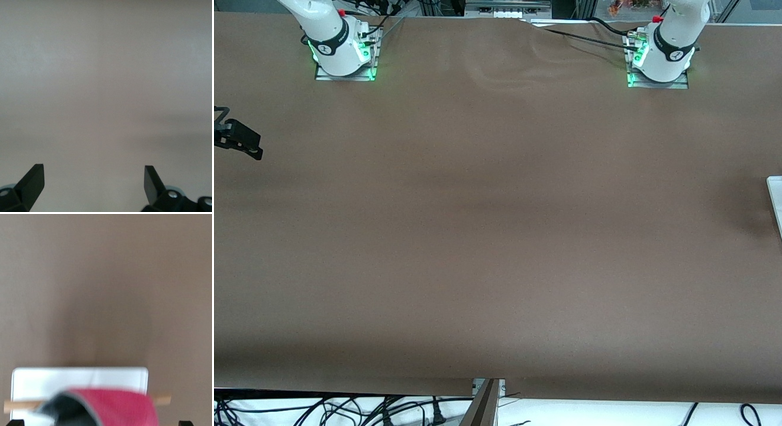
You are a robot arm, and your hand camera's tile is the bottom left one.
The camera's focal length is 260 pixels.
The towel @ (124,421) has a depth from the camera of 276 mm.
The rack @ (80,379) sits 445 mm from the camera.
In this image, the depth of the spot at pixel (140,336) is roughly 478 mm.
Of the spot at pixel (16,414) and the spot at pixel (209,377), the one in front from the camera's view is the spot at pixel (16,414).
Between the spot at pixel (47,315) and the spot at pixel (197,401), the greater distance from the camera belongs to the spot at pixel (197,401).
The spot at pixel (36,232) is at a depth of 427 mm.
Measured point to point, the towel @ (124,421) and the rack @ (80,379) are 181 mm apart.
